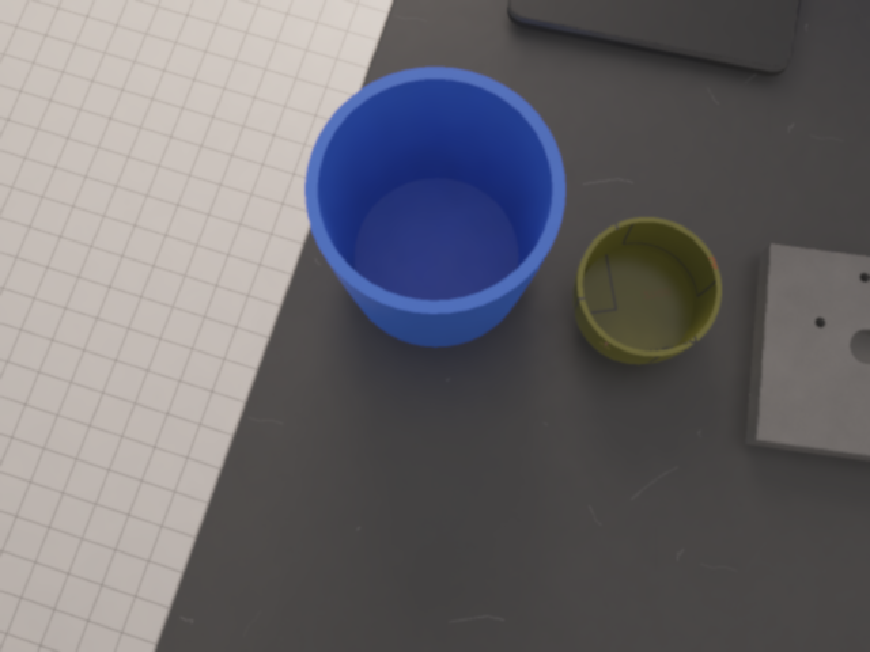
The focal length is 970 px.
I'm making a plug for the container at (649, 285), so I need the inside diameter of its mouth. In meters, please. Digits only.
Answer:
0.06
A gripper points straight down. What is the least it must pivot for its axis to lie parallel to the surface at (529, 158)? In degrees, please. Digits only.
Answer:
3
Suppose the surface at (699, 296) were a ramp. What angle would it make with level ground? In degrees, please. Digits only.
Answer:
83
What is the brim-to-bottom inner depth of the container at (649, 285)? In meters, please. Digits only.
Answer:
0.03
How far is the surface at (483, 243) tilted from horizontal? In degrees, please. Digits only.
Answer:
0
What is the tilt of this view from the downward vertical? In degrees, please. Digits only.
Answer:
13
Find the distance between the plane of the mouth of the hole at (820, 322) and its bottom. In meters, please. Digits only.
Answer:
0.01
